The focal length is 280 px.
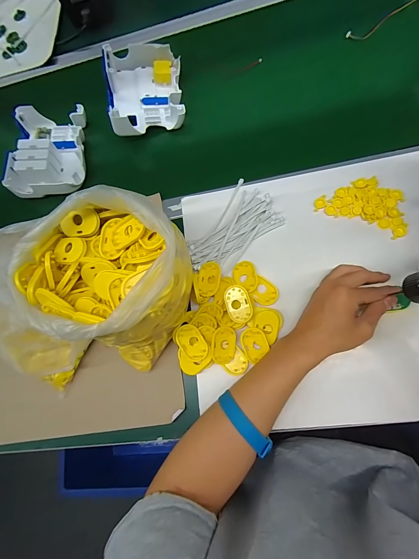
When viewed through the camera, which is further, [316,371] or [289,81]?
[289,81]

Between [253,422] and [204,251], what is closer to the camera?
[253,422]

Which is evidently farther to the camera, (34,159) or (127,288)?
(34,159)

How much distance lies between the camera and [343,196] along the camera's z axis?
0.441 m

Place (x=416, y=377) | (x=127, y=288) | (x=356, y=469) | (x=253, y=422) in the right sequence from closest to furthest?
(x=127, y=288) < (x=253, y=422) < (x=416, y=377) < (x=356, y=469)

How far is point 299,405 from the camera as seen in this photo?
0.387m

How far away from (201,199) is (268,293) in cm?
20.2

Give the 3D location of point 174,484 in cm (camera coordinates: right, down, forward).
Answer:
(-4.1, 23.4, 31.9)

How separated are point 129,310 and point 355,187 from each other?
1.283ft

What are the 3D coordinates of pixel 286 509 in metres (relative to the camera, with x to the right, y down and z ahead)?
(0.087, 0.262, 0.318)

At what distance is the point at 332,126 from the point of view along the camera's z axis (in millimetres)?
602

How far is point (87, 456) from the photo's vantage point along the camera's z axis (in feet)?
2.987

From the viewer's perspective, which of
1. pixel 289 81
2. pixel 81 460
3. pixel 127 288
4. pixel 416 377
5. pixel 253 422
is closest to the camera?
pixel 127 288

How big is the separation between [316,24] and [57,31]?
63.0cm

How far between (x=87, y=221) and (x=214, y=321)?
0.219 metres

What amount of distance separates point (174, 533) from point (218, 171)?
1.999 ft

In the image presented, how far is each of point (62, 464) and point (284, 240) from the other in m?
0.929

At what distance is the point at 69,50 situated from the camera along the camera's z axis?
2.201 ft

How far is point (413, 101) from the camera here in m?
0.542

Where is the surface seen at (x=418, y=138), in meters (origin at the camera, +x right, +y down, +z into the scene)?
(0.425, -0.286, 0.568)

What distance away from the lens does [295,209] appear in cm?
45.5

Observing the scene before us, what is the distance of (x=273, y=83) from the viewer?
0.574 meters

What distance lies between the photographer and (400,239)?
1.343 ft
